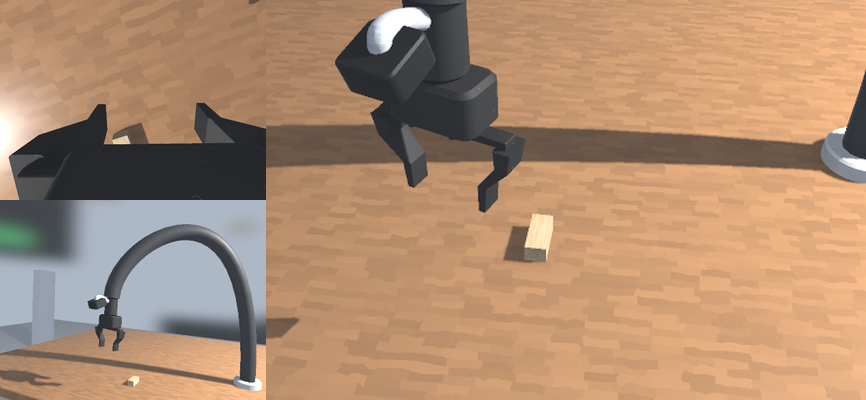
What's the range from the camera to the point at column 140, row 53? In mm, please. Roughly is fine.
259

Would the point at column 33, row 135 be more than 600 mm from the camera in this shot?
No

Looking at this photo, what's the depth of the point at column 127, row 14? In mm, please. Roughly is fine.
245

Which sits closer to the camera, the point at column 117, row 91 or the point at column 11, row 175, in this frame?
point at column 117, row 91

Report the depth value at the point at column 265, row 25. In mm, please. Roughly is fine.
247

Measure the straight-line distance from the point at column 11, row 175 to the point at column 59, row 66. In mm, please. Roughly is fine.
186

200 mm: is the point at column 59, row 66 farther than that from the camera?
Yes

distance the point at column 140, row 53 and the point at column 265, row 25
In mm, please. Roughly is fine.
152

